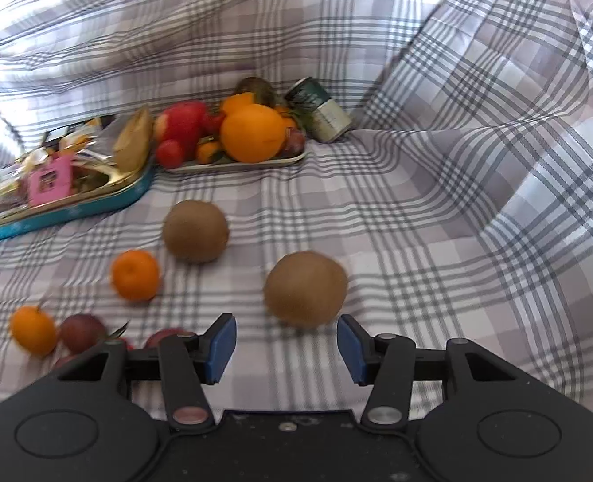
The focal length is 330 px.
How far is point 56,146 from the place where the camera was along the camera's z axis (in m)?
0.411

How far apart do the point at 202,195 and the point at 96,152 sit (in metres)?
0.164

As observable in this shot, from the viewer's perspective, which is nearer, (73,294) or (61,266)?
(73,294)

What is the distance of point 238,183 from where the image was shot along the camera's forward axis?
0.364m

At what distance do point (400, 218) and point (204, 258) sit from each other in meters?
0.187

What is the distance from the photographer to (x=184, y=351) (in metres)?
0.083

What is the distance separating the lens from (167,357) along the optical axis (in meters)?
0.078

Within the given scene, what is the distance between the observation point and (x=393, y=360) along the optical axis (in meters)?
0.079

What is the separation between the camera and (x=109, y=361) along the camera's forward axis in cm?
7.2

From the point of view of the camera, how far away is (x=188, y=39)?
398 millimetres

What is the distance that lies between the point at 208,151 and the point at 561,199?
1.158 ft

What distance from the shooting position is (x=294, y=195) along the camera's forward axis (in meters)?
0.346

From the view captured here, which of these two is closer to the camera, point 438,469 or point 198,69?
point 438,469

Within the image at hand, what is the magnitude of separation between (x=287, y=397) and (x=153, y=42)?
438 millimetres

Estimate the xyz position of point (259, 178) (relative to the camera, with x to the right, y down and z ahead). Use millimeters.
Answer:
(-40, -69, 362)

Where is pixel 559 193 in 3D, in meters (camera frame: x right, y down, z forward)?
(0.176, -0.031, 0.168)
